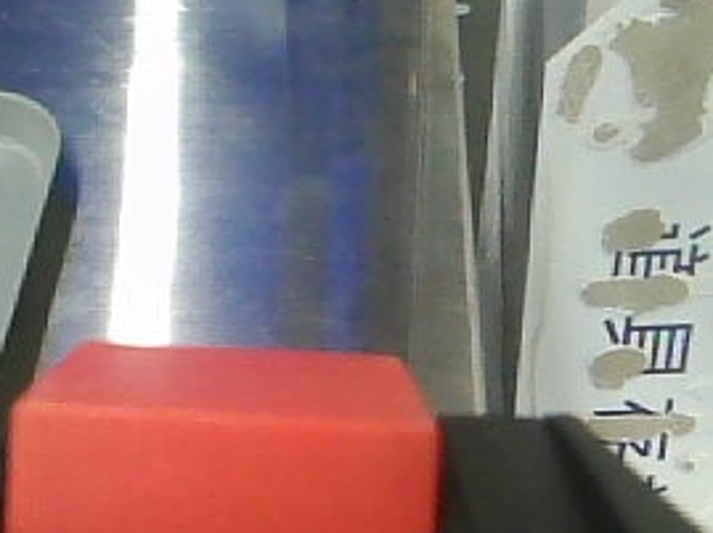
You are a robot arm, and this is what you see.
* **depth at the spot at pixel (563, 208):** 0.930 m
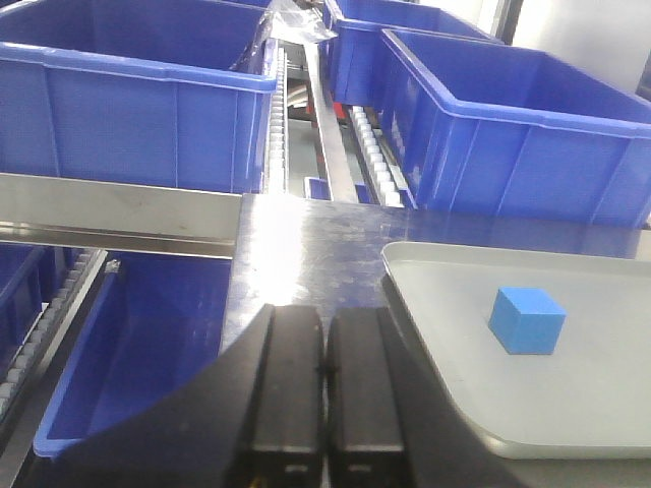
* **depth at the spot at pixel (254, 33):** 0.905 m
